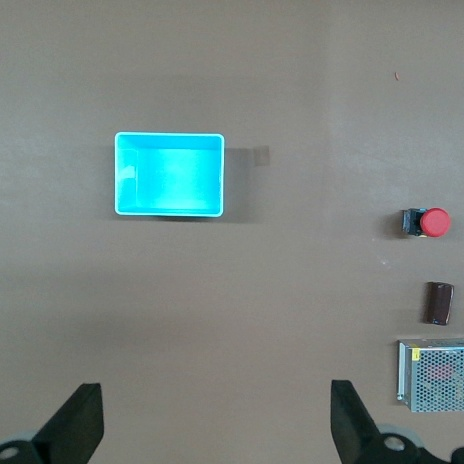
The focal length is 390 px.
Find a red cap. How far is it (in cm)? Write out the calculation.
Position in the image: (434, 222)
Opposite edges: (420, 222), (450, 222)
Size in the image = 450 - 420 = 30 px
Physical size ≈ 4.0 cm
Depth = focal length · physical size / size in the image = 390 · 4.0 / 30 = 52.0 cm
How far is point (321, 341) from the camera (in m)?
0.597
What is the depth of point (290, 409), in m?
0.606
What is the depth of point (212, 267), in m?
0.589
